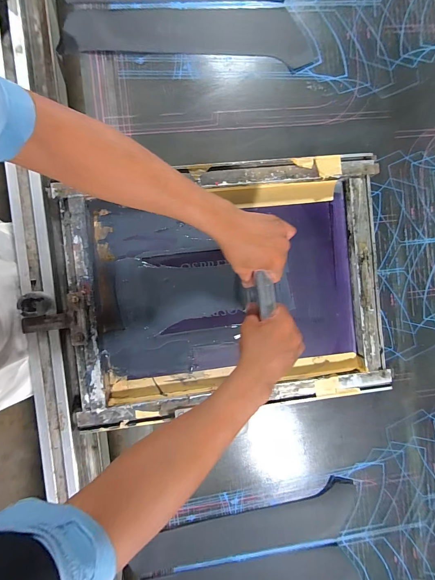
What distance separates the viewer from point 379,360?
510 mm

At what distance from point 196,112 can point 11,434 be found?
1.471 m

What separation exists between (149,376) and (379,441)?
0.453 m

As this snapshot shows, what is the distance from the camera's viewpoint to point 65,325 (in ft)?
1.523

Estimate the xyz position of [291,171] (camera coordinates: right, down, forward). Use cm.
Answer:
(12.9, -20.5, 48.6)

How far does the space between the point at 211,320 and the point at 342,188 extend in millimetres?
340

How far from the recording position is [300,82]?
511 mm

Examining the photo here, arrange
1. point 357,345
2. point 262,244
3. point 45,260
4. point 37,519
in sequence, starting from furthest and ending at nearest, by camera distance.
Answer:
1. point 357,345
2. point 45,260
3. point 262,244
4. point 37,519

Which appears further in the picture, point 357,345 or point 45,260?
point 357,345

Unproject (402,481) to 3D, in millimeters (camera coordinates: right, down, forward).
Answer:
(356, 366, 546)

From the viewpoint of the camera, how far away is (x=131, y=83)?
1.611ft

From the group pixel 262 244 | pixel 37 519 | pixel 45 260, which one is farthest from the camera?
pixel 45 260

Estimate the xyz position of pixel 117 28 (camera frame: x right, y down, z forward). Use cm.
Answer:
(-17.1, -44.9, 48.3)

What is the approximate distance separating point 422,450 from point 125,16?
0.954 metres

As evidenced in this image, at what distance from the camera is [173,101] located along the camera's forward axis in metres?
0.497

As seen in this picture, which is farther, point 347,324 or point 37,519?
point 347,324

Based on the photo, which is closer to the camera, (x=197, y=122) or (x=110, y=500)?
(x=110, y=500)

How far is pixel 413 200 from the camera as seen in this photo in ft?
1.747

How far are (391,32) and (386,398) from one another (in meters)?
0.691

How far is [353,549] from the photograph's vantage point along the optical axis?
545mm

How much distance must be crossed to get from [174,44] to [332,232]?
428 mm

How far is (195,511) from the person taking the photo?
0.520 metres

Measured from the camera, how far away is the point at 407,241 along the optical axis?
0.531 m
